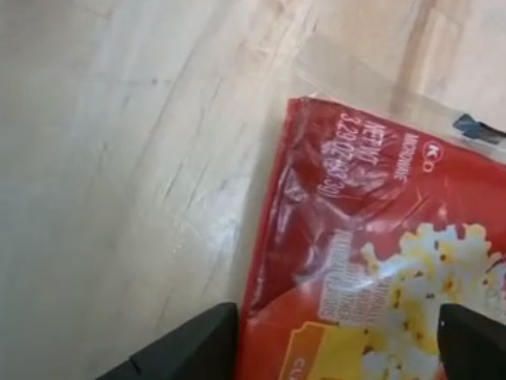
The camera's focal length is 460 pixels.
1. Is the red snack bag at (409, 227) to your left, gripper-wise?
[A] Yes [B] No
B
